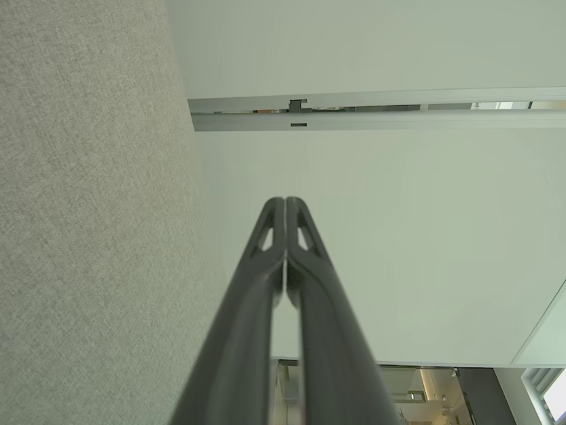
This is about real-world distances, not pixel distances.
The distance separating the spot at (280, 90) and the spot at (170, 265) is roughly 45.2 centimeters.
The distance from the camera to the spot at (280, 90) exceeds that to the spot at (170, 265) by 33.0 centimeters.
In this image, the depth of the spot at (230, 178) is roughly 77.4 centimeters.
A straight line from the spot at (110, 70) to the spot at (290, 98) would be 47.7 centimeters long.
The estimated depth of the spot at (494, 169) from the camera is 70.6 centimeters.
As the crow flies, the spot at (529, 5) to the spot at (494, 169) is 31.4 centimeters.
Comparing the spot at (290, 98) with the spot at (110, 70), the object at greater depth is the spot at (290, 98).
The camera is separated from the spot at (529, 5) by 54.0 centimeters.
